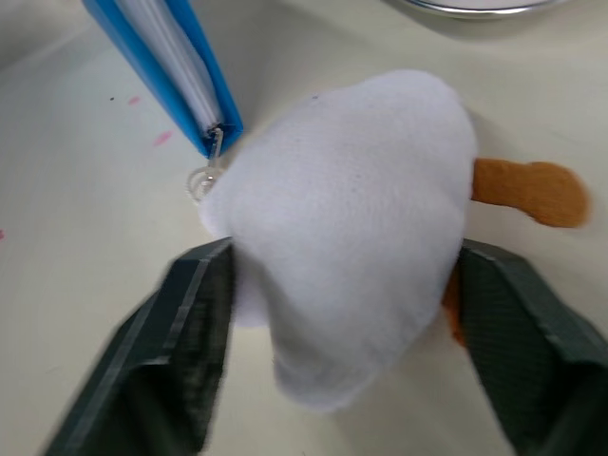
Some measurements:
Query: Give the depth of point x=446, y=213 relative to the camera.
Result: 8.6 centimeters
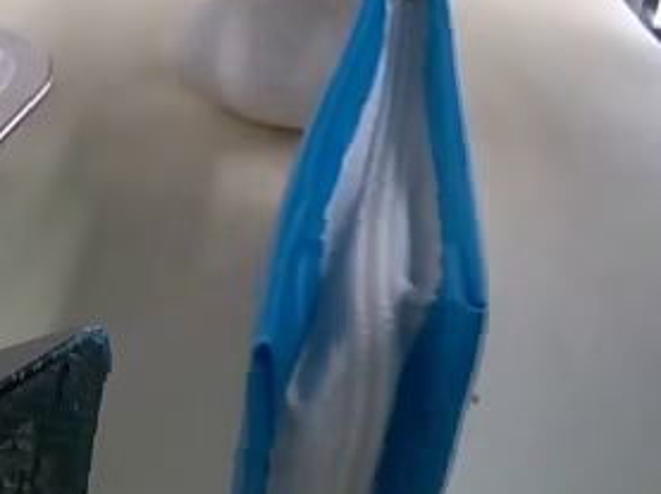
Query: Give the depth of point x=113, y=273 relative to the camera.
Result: 23.1 centimeters
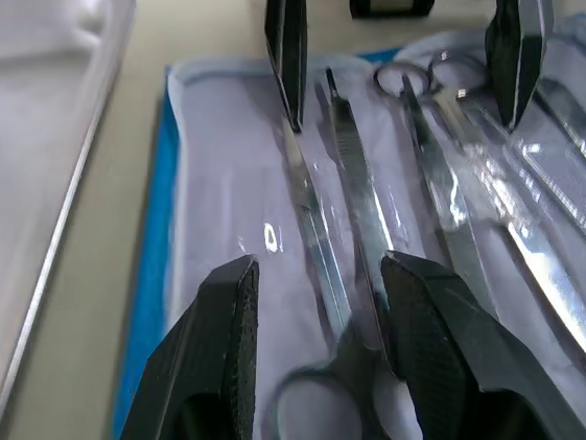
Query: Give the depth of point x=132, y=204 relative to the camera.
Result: 15.7 centimeters
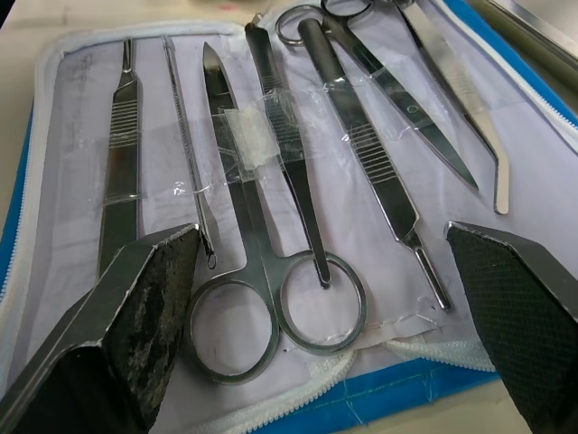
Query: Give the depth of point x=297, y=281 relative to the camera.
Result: 9.7 centimeters
